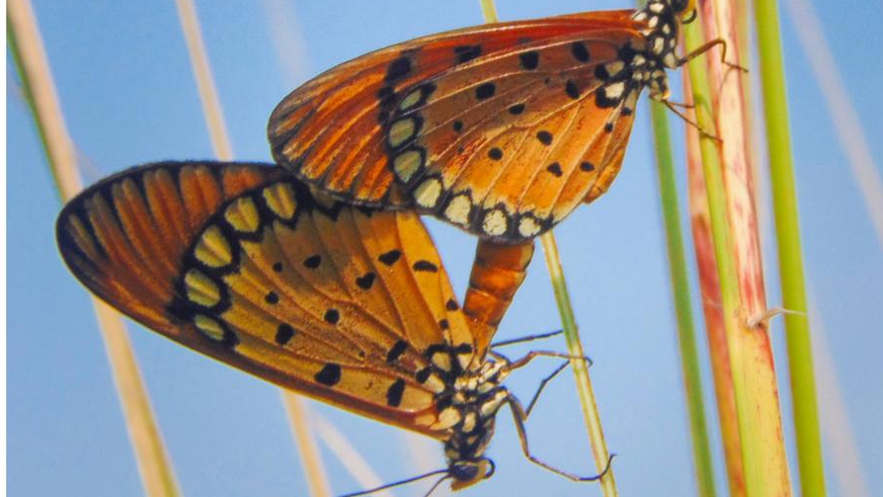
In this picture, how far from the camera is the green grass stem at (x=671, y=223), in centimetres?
By my estimate, the green grass stem at (x=671, y=223) is 12.2 cm from the camera.
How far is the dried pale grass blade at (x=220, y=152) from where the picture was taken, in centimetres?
In camera coordinates, the dried pale grass blade at (x=220, y=152) has a depth of 12.4 cm.
